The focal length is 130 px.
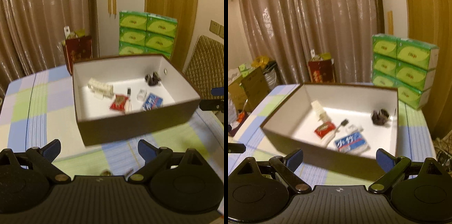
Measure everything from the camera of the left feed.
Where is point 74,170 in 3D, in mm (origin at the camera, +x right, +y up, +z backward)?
(-89, -143, -283)

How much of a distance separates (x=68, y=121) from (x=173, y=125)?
32.1 cm

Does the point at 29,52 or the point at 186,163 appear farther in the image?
the point at 29,52

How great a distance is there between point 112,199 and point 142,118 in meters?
0.24

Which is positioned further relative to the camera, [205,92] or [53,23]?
[53,23]

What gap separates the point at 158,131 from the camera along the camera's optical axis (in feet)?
1.19

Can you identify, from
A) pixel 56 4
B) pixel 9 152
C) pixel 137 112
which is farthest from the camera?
pixel 56 4

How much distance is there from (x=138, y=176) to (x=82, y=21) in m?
1.45

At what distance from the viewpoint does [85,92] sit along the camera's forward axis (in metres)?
0.45

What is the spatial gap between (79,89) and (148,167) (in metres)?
0.43

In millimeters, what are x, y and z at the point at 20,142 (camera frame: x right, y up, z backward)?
(-275, -97, -311)

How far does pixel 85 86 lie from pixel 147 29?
0.38m

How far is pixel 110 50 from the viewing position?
1.12m

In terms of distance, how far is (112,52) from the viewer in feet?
3.61

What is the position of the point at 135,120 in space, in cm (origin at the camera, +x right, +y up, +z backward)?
(5.2, -1.9, -27.5)

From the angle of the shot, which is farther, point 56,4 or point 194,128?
point 56,4

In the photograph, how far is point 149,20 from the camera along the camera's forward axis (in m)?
0.44

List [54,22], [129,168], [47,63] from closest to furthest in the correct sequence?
[129,168] < [54,22] < [47,63]

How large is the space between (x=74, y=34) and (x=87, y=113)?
0.31 m

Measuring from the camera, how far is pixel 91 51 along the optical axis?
1.553 ft

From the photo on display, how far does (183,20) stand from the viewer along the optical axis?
61.0 centimetres

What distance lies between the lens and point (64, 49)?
0.44 meters

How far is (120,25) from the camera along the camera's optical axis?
0.51m
